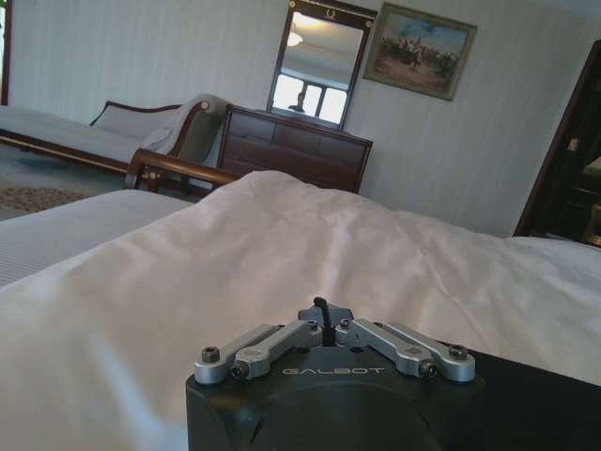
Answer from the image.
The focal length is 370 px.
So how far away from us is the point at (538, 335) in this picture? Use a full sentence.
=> The distance from the camera to the point at (538, 335) is 20.6 in.
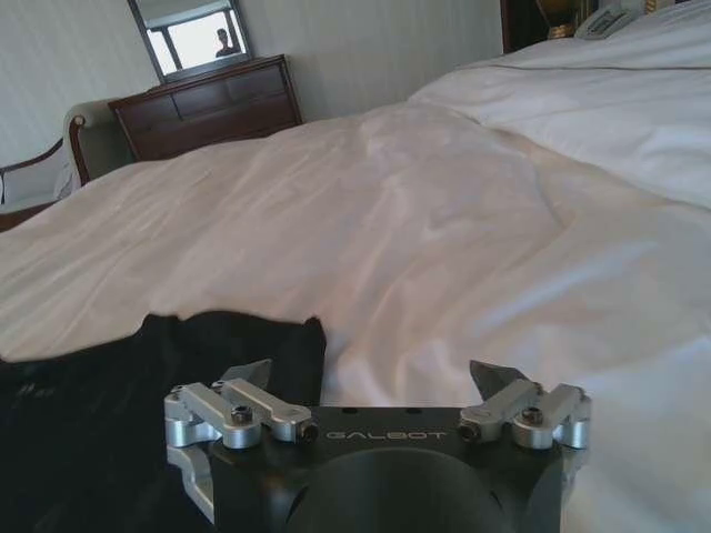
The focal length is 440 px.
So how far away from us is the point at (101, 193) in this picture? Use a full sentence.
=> The distance from the camera to the point at (101, 193) is 47.8 in.
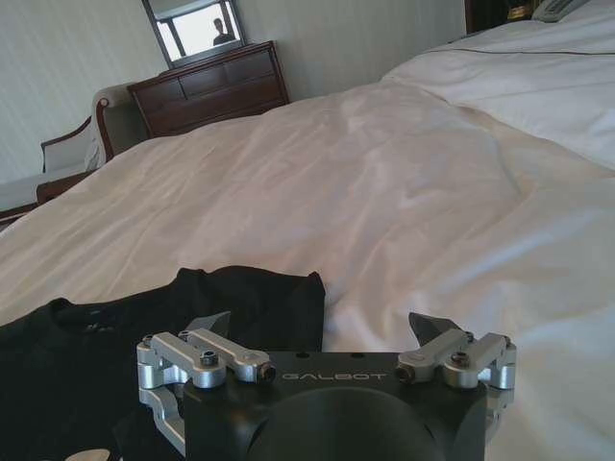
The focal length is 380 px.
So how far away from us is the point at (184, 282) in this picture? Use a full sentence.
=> The distance from the camera to the point at (184, 282) is 16.7 in.
